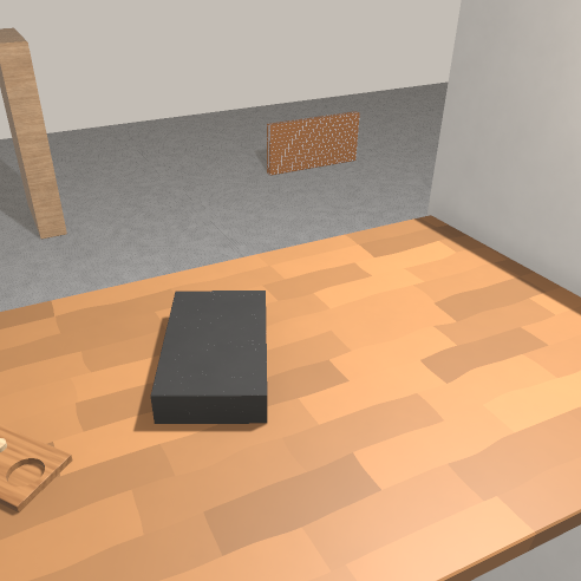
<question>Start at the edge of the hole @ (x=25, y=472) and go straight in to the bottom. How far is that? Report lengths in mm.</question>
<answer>8</answer>
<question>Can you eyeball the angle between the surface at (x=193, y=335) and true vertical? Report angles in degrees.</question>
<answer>90</answer>
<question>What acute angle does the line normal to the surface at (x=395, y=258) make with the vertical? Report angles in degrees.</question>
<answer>0</answer>
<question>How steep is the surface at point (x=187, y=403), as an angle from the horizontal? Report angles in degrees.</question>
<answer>90</answer>
